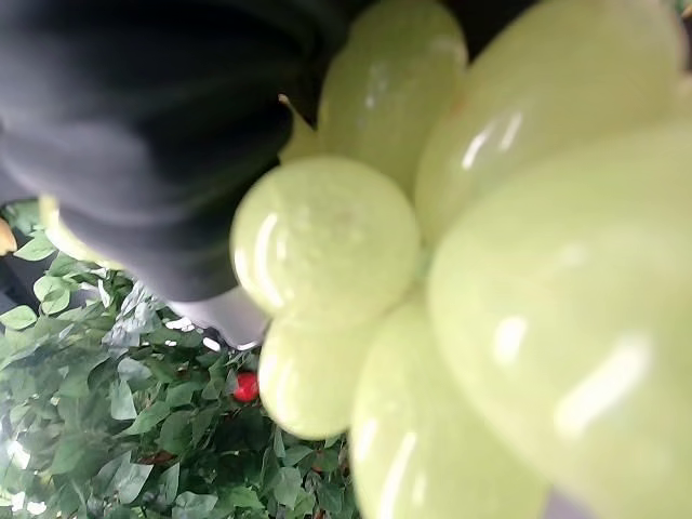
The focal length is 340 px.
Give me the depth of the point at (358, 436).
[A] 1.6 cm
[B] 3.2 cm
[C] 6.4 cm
[C] 6.4 cm
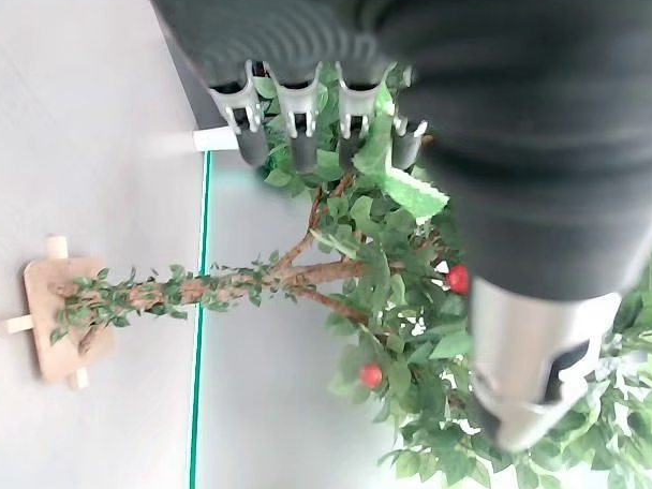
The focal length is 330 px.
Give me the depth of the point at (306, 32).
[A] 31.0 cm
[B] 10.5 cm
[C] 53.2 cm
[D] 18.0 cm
[B] 10.5 cm
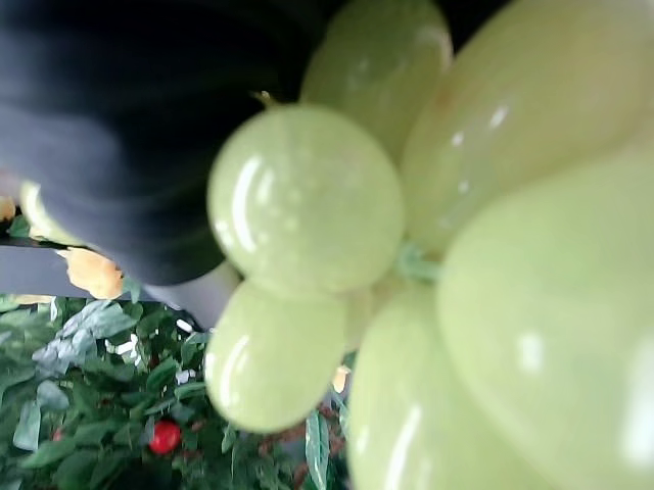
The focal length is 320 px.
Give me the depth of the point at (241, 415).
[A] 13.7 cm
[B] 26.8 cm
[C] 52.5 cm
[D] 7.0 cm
[D] 7.0 cm
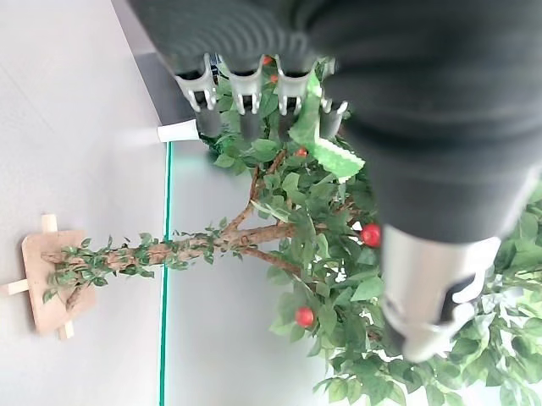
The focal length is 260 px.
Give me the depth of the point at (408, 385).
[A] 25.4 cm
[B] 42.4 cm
[B] 42.4 cm
